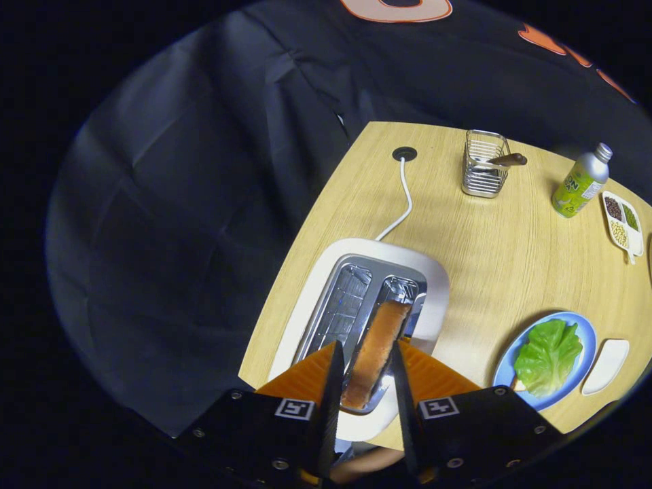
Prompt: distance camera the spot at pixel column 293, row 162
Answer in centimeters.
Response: That's 79.5 centimeters.

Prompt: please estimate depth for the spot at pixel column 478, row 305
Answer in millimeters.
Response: Roughly 263 millimeters.

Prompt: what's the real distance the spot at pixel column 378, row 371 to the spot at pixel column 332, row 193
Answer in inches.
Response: The distance is about 17.1 inches.

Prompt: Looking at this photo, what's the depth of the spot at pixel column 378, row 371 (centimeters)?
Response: 11.2 centimeters or so.

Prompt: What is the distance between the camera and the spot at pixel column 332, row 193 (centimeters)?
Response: Somewhere near 48.5 centimeters.

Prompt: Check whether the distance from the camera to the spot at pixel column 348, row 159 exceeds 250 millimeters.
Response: Yep.

